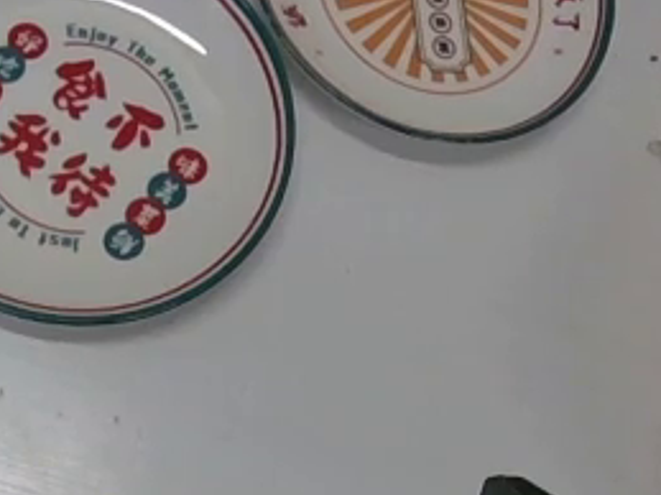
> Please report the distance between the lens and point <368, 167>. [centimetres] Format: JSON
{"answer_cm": 50.5}
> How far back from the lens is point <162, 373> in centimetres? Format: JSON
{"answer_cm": 44.1}
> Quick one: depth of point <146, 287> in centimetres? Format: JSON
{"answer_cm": 44.7}
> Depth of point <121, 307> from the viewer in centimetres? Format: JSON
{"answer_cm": 43.5}
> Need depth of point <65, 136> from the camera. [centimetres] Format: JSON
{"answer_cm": 45.9}
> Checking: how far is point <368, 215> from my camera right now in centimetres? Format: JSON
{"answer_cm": 49.7}
